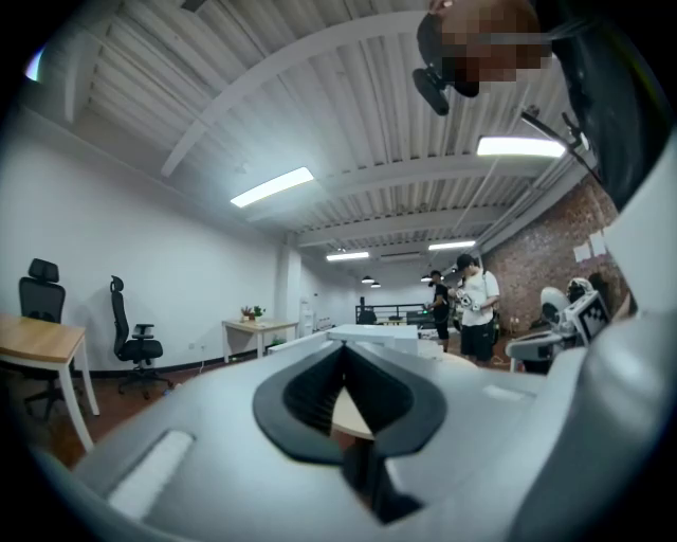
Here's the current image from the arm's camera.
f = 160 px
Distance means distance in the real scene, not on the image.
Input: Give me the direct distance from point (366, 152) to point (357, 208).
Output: ~1.26 m
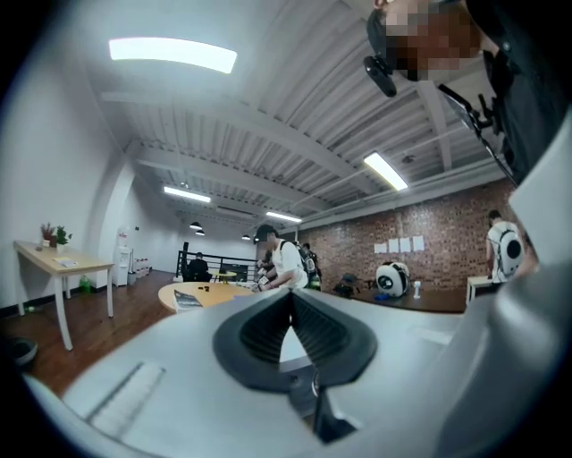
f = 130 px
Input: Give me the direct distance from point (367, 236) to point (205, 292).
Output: ~3.36 m
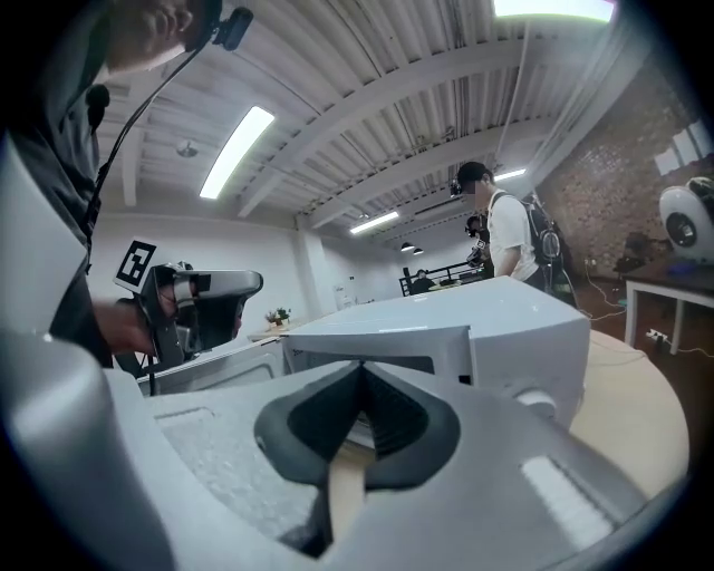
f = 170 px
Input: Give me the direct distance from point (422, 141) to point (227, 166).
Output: ~2.45 m
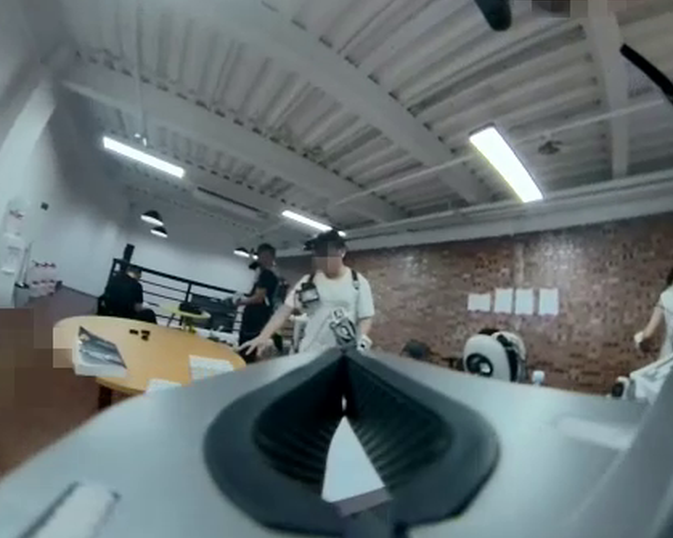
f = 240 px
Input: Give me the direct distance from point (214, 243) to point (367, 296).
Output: ~4.00 m
